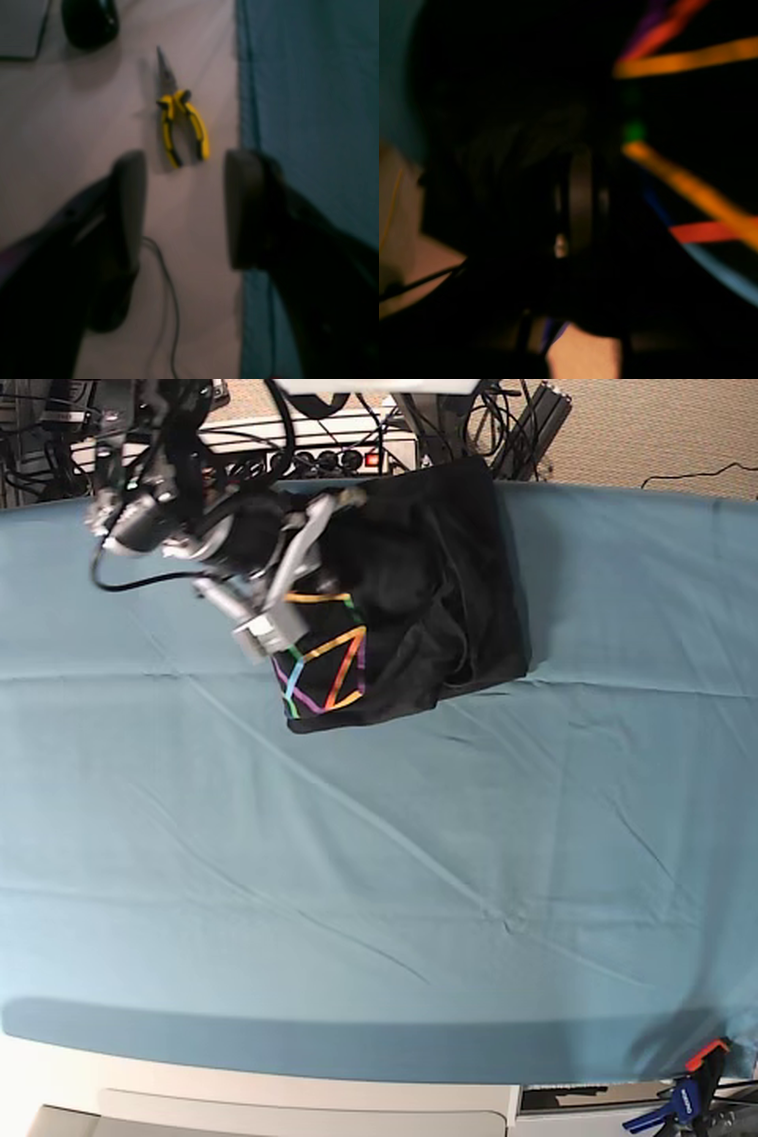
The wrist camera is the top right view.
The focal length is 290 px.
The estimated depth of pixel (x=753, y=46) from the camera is 13.7 centimeters.
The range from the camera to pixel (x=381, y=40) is 25.2 centimeters.
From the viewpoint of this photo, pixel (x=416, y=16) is 23.0 centimeters away.
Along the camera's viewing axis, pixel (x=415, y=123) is 23.3 centimeters out.
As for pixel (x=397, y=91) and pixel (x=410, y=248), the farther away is pixel (x=410, y=248).
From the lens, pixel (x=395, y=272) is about 126.4 centimeters away.
